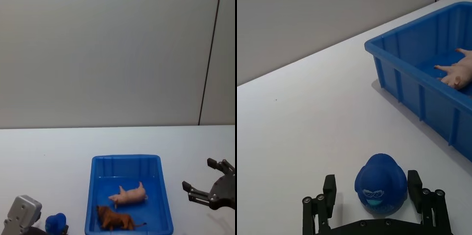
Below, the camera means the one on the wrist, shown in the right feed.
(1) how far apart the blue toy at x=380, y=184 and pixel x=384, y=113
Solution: 122 mm
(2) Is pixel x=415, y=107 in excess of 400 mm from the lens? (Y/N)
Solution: N
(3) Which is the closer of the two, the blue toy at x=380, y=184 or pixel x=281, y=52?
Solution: the blue toy at x=380, y=184
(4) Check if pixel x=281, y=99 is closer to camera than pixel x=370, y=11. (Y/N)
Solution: Y
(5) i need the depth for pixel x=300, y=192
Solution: 196 mm
